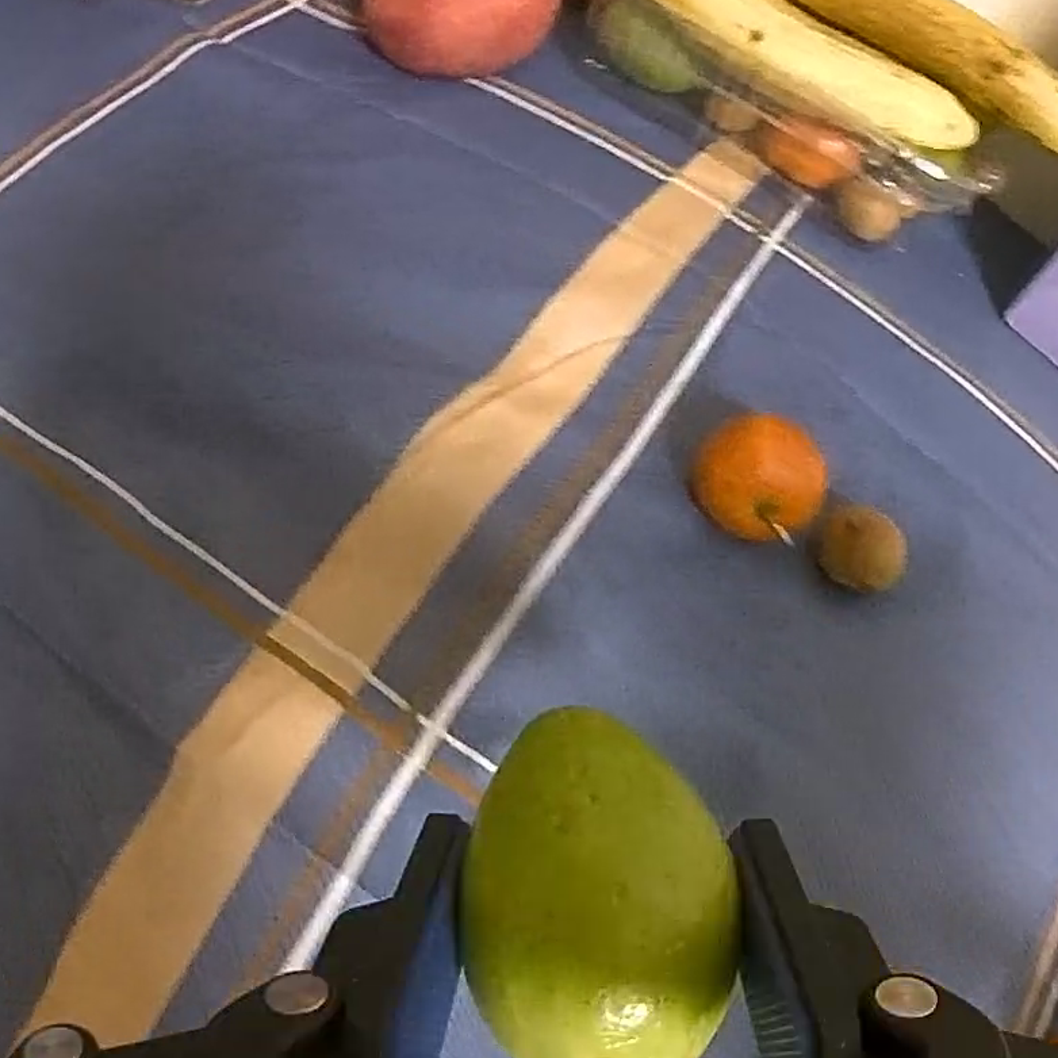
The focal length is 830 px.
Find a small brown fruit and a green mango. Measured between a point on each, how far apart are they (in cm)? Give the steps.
Small brown fruit: at (862, 547), depth ≈ 22.3 cm
Green mango: at (598, 899), depth ≈ 8.9 cm
Difference in the image plane ≈ 9.1 cm
Depth difference = 22.3 - 8.9 = 13.4 cm
Distance = √(difference in the image plane² + depth difference²) = √(9.1² + 13.4²) = 16.2 cm
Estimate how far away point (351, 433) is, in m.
0.20
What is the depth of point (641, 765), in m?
0.10
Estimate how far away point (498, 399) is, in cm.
22.1
